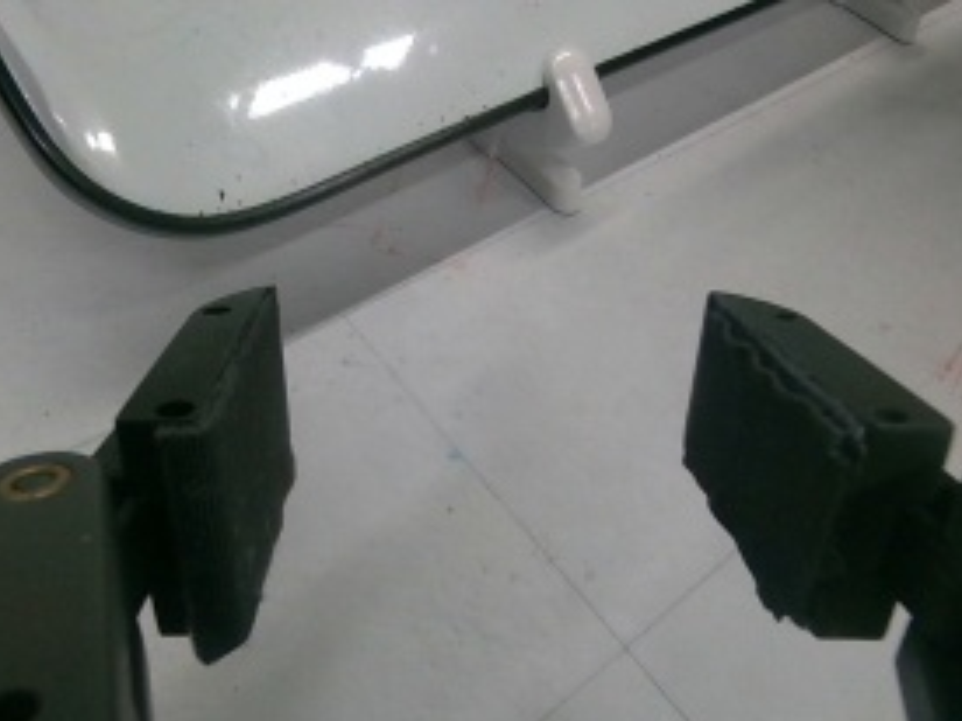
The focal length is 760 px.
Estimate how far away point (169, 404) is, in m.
0.08
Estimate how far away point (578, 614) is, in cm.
14.4
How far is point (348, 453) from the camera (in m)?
0.16
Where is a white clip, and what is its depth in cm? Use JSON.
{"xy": [571, 127], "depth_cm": 17.6}
